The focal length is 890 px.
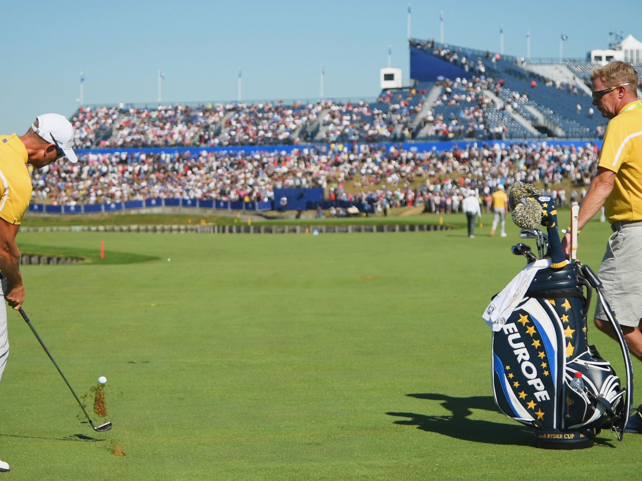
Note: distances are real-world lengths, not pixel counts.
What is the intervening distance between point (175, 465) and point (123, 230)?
160 ft

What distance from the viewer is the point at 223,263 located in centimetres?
2315

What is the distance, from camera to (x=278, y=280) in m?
18.3

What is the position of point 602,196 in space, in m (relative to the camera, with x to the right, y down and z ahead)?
(1.82, -0.29, 5.84)

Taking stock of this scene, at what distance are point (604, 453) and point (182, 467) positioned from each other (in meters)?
2.58

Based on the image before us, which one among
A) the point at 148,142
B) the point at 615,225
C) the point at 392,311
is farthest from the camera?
the point at 148,142

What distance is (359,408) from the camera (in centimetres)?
682

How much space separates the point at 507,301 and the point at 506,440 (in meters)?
1.04

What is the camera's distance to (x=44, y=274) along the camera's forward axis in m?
20.7

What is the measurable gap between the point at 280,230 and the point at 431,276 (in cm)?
2923

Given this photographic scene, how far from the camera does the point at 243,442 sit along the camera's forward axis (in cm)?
577

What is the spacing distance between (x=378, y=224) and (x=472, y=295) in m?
29.5

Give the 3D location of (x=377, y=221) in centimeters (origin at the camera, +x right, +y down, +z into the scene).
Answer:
(289, -97, 4631)

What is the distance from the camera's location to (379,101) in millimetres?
76524

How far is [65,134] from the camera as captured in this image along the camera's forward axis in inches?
219

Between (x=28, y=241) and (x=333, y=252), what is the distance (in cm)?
1636

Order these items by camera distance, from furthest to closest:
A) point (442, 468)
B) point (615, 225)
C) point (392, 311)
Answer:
point (392, 311), point (615, 225), point (442, 468)

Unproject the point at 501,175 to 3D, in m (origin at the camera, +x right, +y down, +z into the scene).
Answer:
(11.58, -4.21, 57.93)

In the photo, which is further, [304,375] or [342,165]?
[342,165]

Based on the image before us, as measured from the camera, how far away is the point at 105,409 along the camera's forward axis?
632cm

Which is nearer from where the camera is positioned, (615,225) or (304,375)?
(615,225)

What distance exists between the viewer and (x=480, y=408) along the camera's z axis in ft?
22.5

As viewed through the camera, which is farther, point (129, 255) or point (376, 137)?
point (376, 137)
